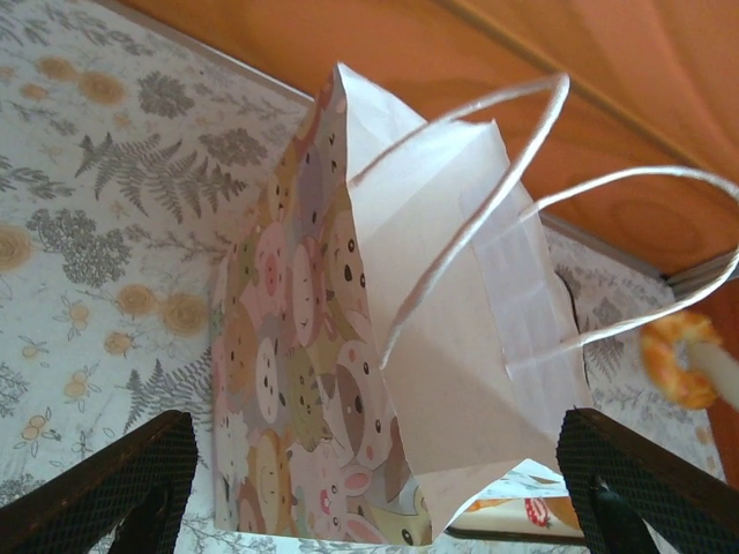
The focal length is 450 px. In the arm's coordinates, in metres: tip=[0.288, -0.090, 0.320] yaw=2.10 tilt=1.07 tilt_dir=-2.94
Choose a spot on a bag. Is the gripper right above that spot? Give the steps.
Bag: at (363, 429)
Where the gripper would land: (163, 502)
Error right in the picture: about 0.034 m
Error up in the picture: about 0.015 m
Picture right, in the arm's axes = (cos(yaw), sin(yaw)) = (cos(2.10), sin(2.10)) = (-0.505, 0.863)
Picture up, in the arm's axes = (-sin(yaw), cos(yaw)) = (-0.863, -0.505)
Move = error right * picture right + error up * picture up = 0.034 * (-0.505, 0.863) + 0.015 * (-0.863, -0.505) = (-0.030, 0.022) m
Goal = tip + move = (0.288, -0.090) + (-0.030, 0.022) = (0.258, -0.068) m
Distance to move = sqrt((-0.030)^2 + 0.022^2) = 0.037 m
Lined up (within 0.02 m)? 0.037 >= 0.02, so no
